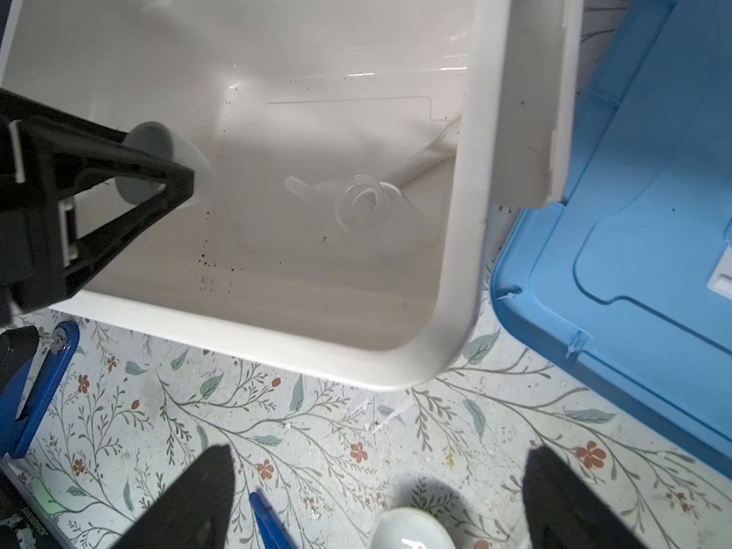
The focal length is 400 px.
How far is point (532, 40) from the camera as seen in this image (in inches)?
6.19

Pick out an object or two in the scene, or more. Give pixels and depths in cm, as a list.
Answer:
- big white plastic bin (471, 171): 13.3 cm
- blue plastic tweezers (274, 543): 34.3 cm
- floral-patterned table (323, 436): 33.9 cm

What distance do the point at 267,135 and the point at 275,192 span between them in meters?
0.056

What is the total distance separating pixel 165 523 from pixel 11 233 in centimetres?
12.5

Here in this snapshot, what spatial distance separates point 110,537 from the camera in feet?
1.374

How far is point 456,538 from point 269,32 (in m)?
0.389

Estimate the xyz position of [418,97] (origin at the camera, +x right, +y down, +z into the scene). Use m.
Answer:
(0.044, -0.140, 0.325)

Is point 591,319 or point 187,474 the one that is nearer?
point 187,474

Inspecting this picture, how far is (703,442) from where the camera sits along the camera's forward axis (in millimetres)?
234

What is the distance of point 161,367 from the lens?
41.6cm

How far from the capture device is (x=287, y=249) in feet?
1.205

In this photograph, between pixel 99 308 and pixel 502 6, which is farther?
pixel 99 308

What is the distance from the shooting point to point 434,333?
13.5 centimetres

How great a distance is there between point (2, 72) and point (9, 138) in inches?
6.95

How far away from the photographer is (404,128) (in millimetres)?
328

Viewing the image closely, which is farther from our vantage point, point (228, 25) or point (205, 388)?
point (205, 388)

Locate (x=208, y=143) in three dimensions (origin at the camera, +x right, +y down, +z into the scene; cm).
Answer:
(-16.0, -12.7, 40.7)

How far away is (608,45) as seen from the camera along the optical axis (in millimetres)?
256
